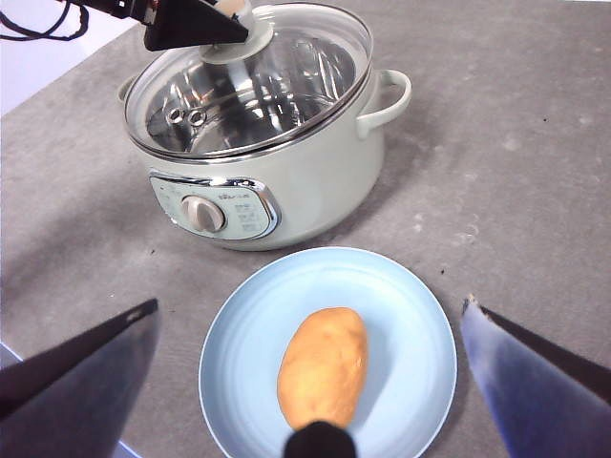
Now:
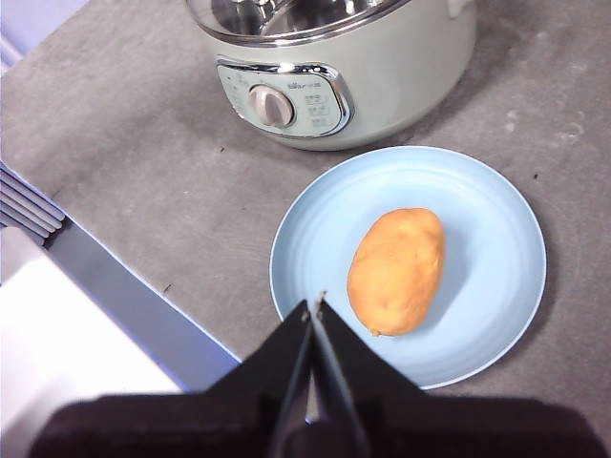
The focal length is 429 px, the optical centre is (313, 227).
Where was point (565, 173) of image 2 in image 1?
[467, 268]
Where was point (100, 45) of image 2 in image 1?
[29, 147]
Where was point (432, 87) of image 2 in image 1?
[349, 195]
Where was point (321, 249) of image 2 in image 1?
[251, 350]
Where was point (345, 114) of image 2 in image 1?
[272, 219]
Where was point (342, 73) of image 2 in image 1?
[268, 186]
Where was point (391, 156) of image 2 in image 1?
[316, 256]
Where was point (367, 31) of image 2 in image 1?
[291, 152]
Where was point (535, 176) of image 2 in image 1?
[442, 272]
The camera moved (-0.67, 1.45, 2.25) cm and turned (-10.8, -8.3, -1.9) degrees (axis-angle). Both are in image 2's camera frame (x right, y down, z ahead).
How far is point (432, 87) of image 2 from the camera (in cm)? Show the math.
Match in image 1: (349, 195)
Lens distortion: small
Corrected for the turn = (349, 195) rotated by (10.8, 8.3, 1.9) degrees = (418, 112)
Shift in y = 112 − 87 = 25 px
Pixels from centre = 112 − 227 = -115 px
Depth = (focal length × move down − pixels from centre × move ahead) / shift = (429 × 1.45 − (-115) × 2.25) / 25 = (622.05 − (-258.75)) / 25 = 880.8 / 25 = 35.2 cm
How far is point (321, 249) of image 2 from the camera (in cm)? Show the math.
Match in image 1: (251, 350)
Lens distortion: small
Corrected for the turn = (251, 350) rotated by (10.8, 8.3, 1.9) degrees = (312, 264)
Shift in y = 264 − 249 = 15 px
Pixels from centre = 264 − 227 = 37 px
Depth = (focal length × move down − pixels from centre × move ahead) / shift = (429 × 1.45 − 37 × 2.25) / 15 = (622.05 − 83.25) / 15 = 538.8 / 15 = 35.9 cm
